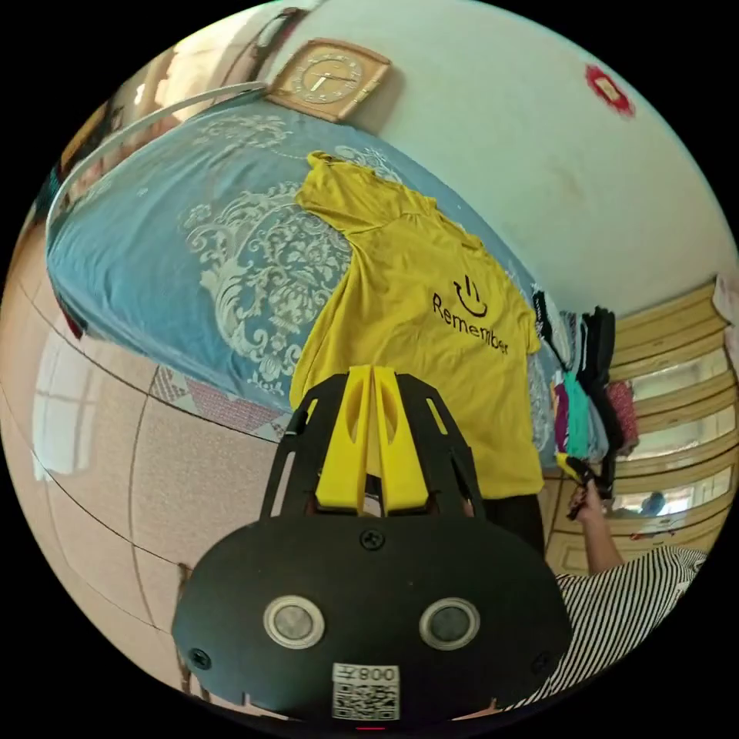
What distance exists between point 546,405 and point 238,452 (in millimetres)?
1461

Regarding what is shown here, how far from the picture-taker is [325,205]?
0.42m

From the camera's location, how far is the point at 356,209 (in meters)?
0.47

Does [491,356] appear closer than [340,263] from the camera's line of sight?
No

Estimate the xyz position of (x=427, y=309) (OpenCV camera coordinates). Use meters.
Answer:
(0.140, -0.169, 0.513)

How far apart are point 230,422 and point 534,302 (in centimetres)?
176.7

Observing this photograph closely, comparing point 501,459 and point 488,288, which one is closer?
point 501,459

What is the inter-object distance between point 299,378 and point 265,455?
29.02 inches

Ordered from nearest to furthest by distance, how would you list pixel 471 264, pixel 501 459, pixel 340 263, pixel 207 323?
pixel 207 323, pixel 340 263, pixel 501 459, pixel 471 264

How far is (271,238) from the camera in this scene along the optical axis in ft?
1.15

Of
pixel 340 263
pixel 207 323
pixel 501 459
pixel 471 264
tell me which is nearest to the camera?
pixel 207 323

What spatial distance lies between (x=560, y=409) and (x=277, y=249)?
1339mm

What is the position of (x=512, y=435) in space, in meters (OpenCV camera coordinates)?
(0.457, 0.189, 0.599)

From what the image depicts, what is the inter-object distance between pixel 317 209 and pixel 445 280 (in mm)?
407

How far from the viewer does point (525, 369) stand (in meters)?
0.73

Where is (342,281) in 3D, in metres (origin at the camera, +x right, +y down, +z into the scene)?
(-0.058, -0.192, 0.408)

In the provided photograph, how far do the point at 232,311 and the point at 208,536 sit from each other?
103.9 cm

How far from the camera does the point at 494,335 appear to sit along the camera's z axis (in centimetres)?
66.6

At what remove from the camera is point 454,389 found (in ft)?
1.65

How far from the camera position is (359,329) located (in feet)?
1.34

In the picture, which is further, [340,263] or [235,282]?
[340,263]

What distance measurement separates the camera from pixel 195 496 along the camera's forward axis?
66.6cm

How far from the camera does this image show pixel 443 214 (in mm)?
693
